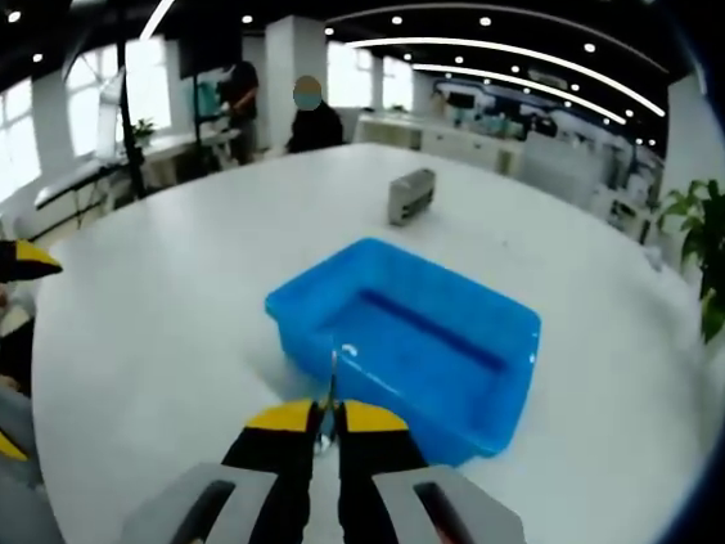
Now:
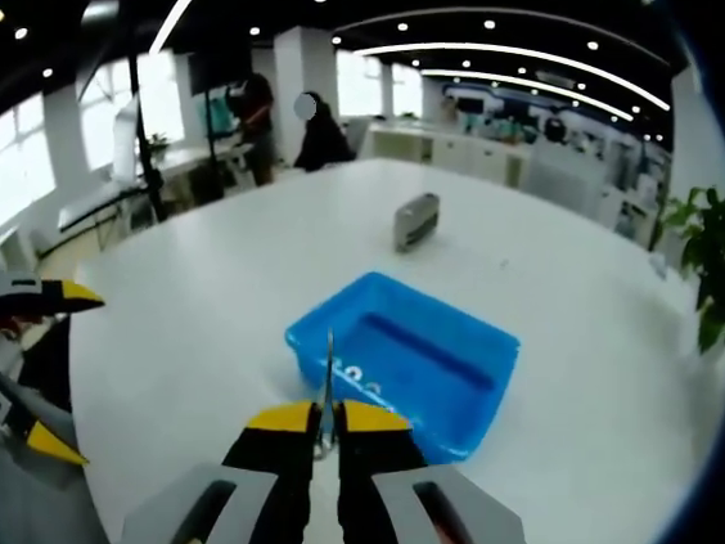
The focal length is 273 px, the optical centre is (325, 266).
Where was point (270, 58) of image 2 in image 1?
[261, 46]
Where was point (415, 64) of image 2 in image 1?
[407, 59]
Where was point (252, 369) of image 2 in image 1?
[229, 349]
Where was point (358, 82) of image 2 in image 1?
[348, 74]
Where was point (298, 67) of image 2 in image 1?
[289, 55]
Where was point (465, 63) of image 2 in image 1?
[458, 59]
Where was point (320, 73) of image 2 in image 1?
[311, 63]
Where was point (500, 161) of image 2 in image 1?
[491, 155]
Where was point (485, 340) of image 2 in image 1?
[499, 314]
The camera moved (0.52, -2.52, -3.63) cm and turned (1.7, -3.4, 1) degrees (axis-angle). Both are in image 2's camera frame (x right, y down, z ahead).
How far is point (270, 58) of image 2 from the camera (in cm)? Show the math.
In image 1: (261, 46)
Lens distortion: too large to triangulate
Depth by eye ≈ 337.9 cm
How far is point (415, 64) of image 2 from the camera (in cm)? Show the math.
In image 1: (407, 59)
Lens distortion: too large to triangulate
Depth by eye ≈ 451.5 cm
